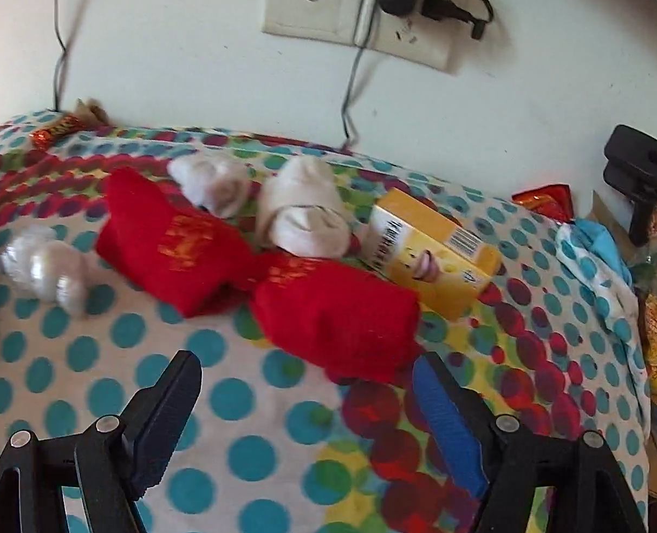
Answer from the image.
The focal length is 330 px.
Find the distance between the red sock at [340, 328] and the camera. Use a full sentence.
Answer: The camera sees the red sock at [340, 328] at a depth of 14.8 centimeters.
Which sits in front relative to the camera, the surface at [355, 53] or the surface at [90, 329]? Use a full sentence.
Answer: Of the surface at [90, 329] and the surface at [355, 53], the one nearer the lens is the surface at [90, 329].
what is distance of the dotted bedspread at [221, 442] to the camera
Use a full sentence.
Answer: Measured from the camera, the dotted bedspread at [221, 442] is 14.3 centimeters away.
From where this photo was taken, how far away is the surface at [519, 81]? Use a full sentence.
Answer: Measured from the camera, the surface at [519, 81] is 24.6 centimeters away.
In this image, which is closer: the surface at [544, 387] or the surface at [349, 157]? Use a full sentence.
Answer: Measured from the camera, the closer of the surface at [544, 387] and the surface at [349, 157] is the surface at [544, 387].
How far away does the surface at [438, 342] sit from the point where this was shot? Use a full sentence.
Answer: The range from the camera to the surface at [438, 342] is 20.5 centimeters.
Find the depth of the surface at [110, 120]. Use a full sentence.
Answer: By my estimate, the surface at [110, 120] is 31.7 centimeters from the camera.
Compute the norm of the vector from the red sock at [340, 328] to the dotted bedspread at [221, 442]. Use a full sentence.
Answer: The estimated distance from the dotted bedspread at [221, 442] to the red sock at [340, 328] is 8.3 centimeters.
